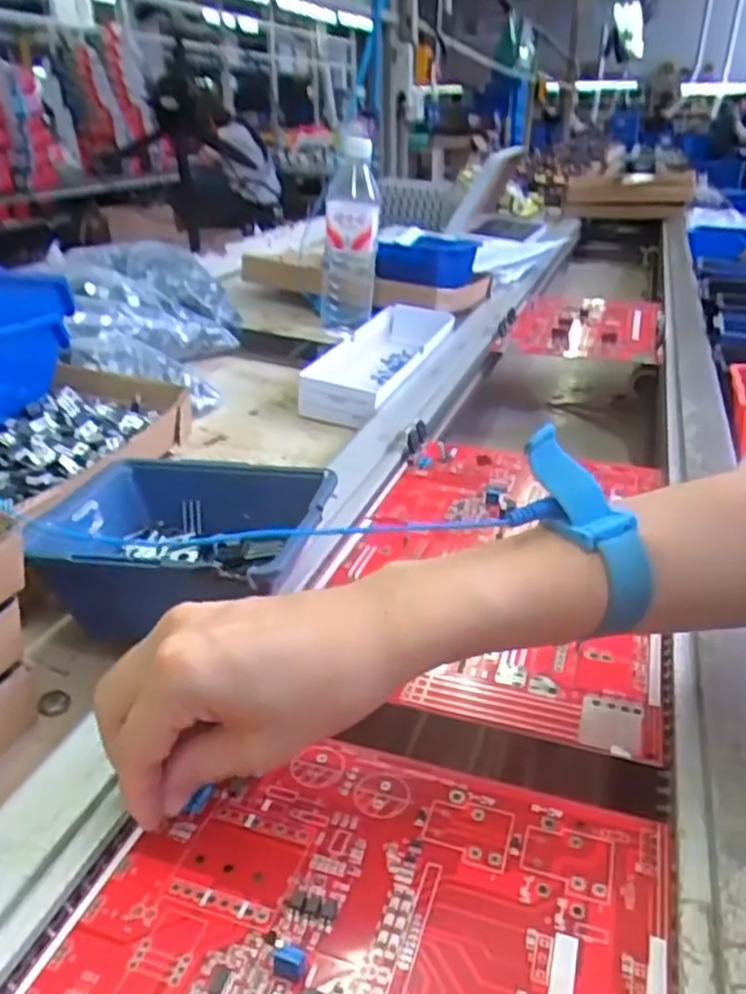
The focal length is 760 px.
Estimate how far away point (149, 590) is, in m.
0.398
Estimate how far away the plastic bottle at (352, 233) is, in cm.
96.3
